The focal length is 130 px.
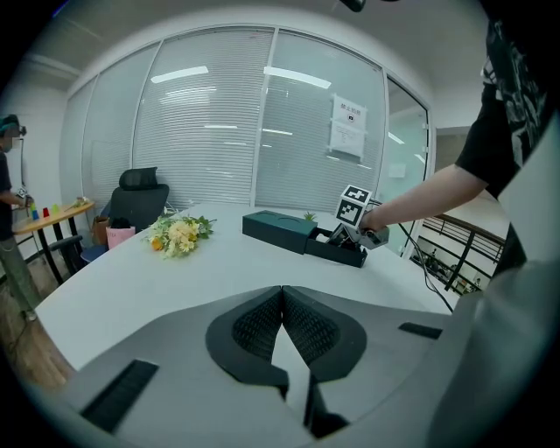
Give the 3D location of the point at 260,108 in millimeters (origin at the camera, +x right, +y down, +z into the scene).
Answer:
(-149, -828, 766)

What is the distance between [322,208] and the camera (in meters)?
1.099

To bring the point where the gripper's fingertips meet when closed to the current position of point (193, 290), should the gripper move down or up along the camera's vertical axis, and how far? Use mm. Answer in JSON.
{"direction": "down", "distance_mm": 78}

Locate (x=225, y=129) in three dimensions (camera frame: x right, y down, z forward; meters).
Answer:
(-0.398, -0.674, 0.787)

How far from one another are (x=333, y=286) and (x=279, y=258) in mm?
161

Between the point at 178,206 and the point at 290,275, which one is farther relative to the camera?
the point at 178,206

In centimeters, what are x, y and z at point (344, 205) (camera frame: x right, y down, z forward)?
(15.0, -4.3, 29.5)

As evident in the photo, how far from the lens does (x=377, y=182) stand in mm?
1096

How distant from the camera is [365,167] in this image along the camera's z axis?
103.6cm

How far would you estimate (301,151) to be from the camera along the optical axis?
92.9 centimetres

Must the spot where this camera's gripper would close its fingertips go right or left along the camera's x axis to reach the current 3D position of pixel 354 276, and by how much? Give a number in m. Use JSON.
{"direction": "right", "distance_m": 0.187}

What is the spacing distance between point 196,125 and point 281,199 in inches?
33.95

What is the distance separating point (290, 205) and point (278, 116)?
2.250 feet

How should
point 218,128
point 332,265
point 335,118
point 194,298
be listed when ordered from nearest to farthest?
1. point 194,298
2. point 332,265
3. point 218,128
4. point 335,118

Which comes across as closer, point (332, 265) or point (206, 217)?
point (332, 265)

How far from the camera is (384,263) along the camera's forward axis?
376 mm

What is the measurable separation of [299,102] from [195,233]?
1.125 metres

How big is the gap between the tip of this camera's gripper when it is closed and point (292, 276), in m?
0.205

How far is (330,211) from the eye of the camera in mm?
1118

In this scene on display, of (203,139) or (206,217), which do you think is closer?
(206,217)

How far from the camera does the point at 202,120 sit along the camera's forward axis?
735 millimetres

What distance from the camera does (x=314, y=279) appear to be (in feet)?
0.971

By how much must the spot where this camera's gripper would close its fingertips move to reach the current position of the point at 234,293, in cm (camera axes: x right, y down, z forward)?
(-9.7, 8.3, 12.2)

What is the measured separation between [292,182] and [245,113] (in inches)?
24.69

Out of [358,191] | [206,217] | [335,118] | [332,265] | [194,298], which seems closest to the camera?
[194,298]

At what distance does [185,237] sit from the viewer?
32.0 cm

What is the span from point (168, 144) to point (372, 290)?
140.7cm
